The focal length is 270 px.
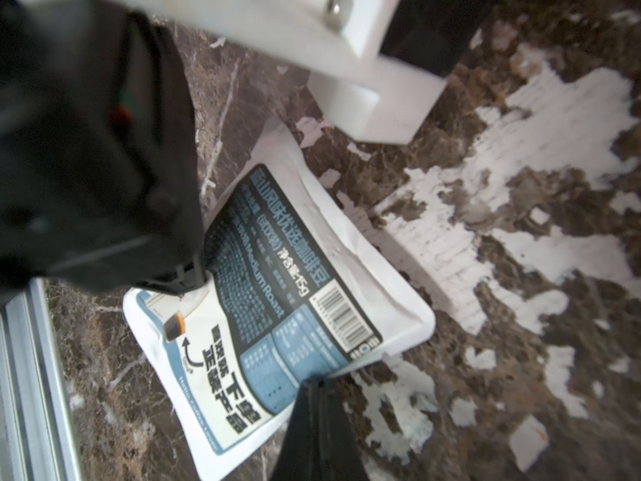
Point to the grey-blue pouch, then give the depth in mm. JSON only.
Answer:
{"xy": [287, 299], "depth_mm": 107}

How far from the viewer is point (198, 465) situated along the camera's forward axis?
0.119 metres

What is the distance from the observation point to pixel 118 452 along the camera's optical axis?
0.461ft

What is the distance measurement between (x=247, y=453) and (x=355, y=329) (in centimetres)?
7.1

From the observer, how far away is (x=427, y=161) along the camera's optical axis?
10.6 centimetres

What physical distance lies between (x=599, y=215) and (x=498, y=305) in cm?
4.1

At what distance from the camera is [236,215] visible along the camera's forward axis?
12.1 centimetres

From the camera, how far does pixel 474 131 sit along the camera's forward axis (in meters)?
0.102

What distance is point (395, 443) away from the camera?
0.099 metres

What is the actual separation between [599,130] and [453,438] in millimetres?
108

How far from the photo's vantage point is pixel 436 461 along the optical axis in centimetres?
9.4

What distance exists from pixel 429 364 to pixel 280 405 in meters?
0.059

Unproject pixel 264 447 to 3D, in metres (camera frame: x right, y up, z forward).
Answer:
(-0.024, -0.083, 0.115)

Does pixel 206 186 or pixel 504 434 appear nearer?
pixel 504 434

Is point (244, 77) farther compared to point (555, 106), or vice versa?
point (244, 77)

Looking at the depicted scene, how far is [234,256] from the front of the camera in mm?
119

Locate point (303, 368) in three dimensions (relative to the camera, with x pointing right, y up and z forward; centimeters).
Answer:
(-0.6, -4.6, 10.3)
